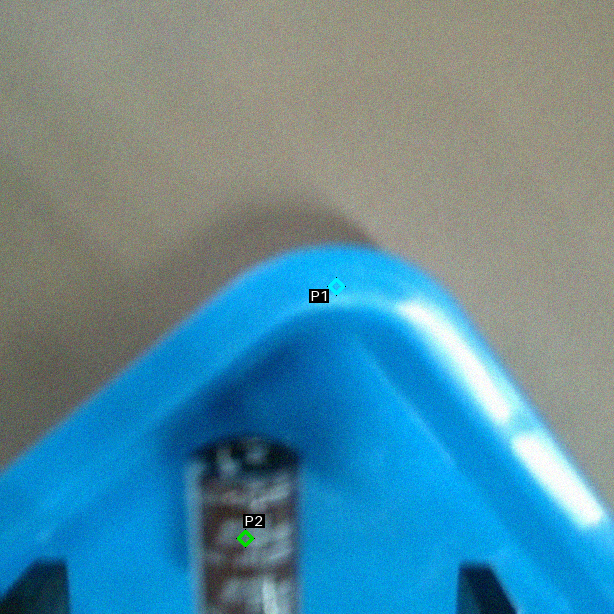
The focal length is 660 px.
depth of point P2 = 15.5 centimeters
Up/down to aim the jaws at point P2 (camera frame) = up
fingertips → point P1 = 8.0 centimeters
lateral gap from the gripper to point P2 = 0.4 centimeters left
